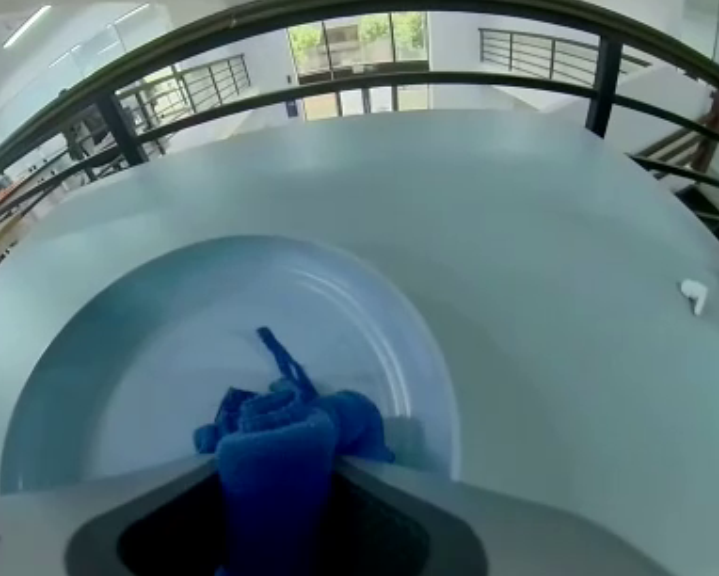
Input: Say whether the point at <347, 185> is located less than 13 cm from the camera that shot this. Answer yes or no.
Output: no
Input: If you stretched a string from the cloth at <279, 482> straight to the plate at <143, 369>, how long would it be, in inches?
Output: 5.9 in
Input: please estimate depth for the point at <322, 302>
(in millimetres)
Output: 178 mm
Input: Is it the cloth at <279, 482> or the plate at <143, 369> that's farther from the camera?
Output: the plate
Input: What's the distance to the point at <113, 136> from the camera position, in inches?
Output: 23.7 in
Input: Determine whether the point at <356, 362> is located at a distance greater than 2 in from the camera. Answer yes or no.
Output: yes
